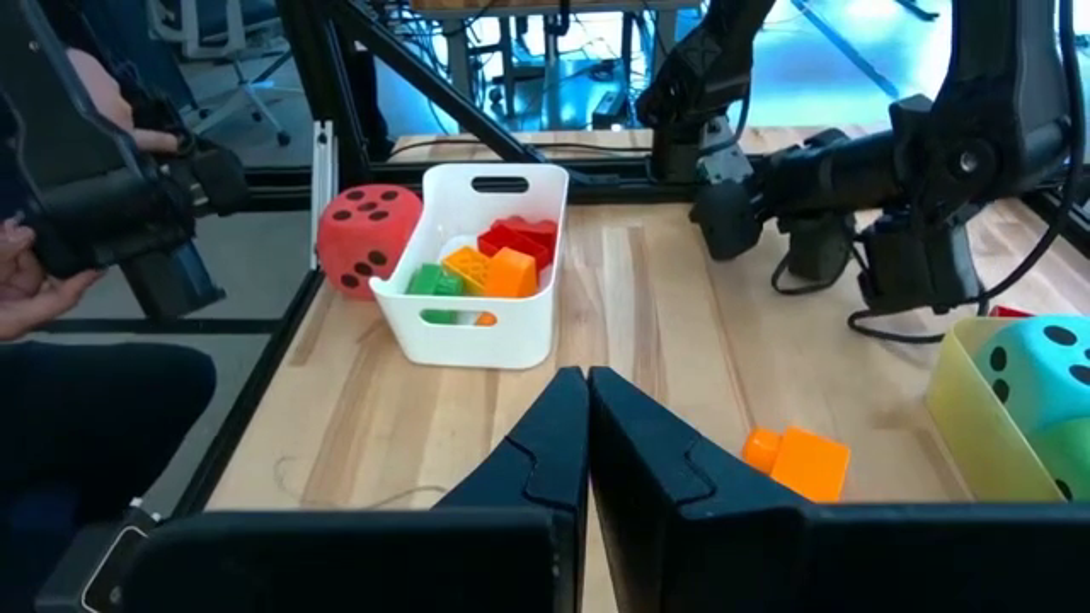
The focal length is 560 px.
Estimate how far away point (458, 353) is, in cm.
43.0
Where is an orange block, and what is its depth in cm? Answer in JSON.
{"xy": [801, 458], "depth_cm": 33.6}
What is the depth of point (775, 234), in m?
0.563
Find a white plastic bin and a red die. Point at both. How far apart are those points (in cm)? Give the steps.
White plastic bin: at (513, 343), depth: about 41.7 cm
Red die: at (372, 215), depth: about 47.6 cm
Difference in the image plane: about 16.3 cm
Depth difference = 47.6 - 41.7 = 5.9 cm
Straight-line distance = sqrt(difference in the image plane^2 + depth difference^2) = sqrt(16.3^2 + 5.9^2) = 17.3 cm
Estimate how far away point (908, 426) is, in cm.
38.4
